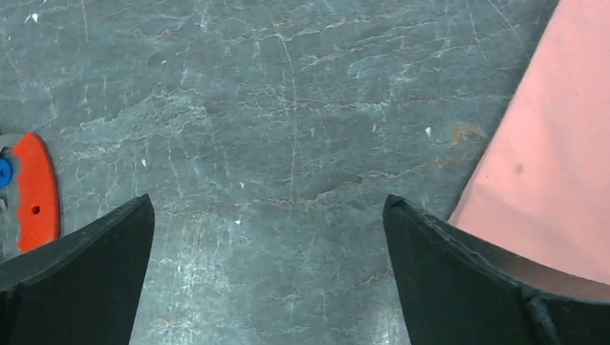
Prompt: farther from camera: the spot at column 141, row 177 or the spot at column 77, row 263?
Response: spot at column 141, row 177

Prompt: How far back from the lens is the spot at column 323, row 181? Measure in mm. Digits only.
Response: 274

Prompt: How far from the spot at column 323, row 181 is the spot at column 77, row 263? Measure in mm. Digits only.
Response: 195

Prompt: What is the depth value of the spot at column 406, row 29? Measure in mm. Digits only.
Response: 284

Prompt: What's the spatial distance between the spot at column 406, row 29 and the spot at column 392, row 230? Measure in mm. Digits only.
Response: 184

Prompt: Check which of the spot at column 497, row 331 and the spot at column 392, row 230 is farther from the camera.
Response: spot at column 392, row 230

